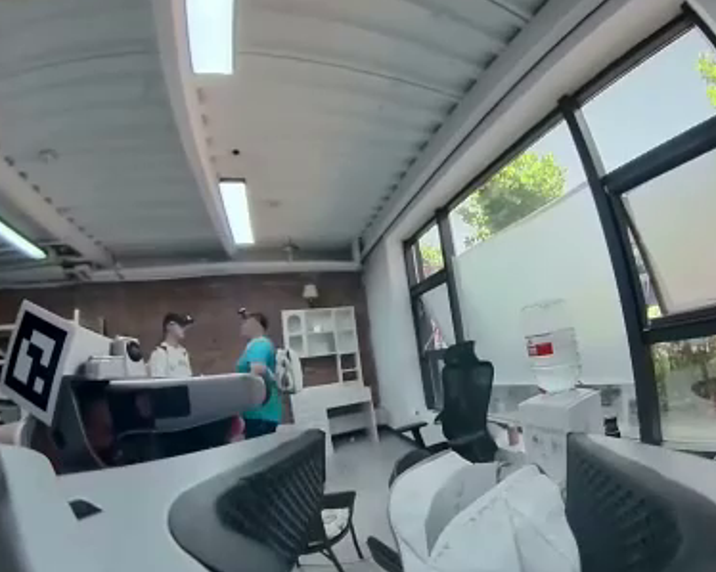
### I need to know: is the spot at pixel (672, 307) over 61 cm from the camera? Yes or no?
Yes

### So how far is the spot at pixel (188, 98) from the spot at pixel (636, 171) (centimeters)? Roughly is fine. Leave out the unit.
282

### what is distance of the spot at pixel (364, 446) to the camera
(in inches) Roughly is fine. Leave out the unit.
151

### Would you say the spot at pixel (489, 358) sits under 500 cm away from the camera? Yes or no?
Yes

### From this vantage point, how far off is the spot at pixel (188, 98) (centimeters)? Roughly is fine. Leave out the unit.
173

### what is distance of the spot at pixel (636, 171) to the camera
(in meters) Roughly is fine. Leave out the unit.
1.07

